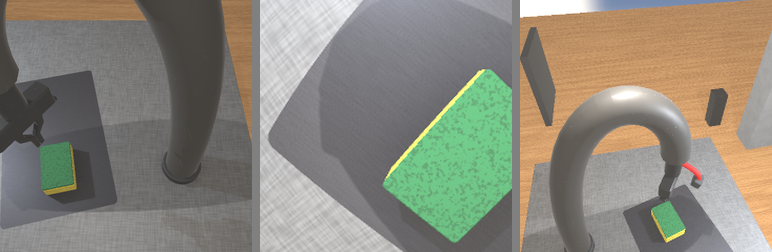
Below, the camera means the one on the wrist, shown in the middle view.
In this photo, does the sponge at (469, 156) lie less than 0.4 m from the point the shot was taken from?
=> yep
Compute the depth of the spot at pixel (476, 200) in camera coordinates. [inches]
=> approximately 8 in
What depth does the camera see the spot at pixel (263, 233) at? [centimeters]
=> approximately 29 cm
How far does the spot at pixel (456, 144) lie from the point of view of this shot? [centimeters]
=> approximately 21 cm
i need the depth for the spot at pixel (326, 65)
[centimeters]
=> approximately 26 cm
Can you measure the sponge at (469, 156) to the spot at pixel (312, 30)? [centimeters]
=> approximately 16 cm
